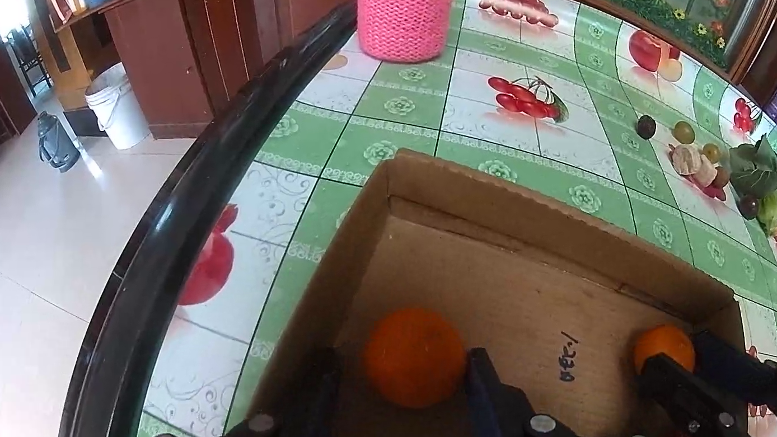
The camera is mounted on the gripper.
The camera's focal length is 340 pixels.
> Would getting the cardboard tray @ <524, 272> to the orange @ <412, 356> involve moving it closer to the camera or farther from the camera?
closer
> Estimate the width of the orange @ <412, 356>: is it above 0.02 m?
yes
> On screen, is the orange @ <412, 356> positioned down or up compared with the cardboard tray @ <524, 272>?
down
> The camera is staying still. Which way should the cardboard tray @ <524, 272> move so it's centred from side to side in the photo?
left
